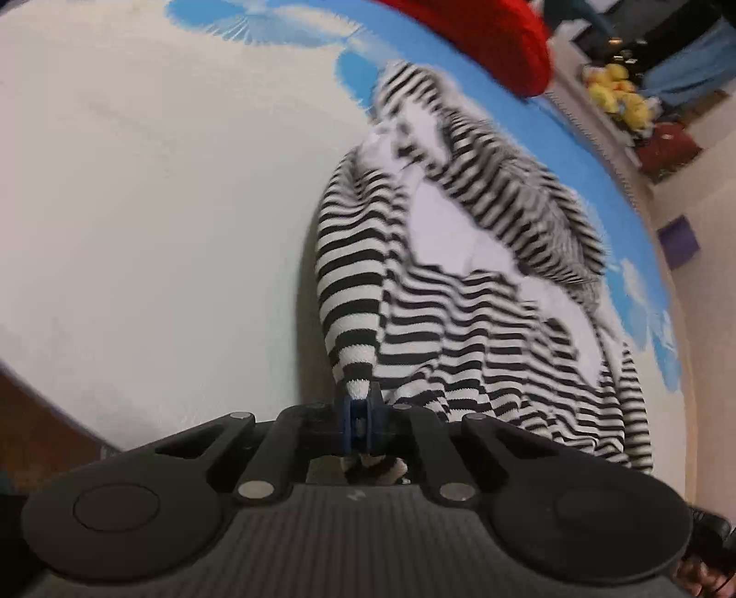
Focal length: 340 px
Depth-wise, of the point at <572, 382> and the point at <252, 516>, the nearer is the point at <252, 516>.
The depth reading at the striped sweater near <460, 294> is 295 millimeters.
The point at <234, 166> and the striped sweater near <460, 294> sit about 223 millimeters from each other.
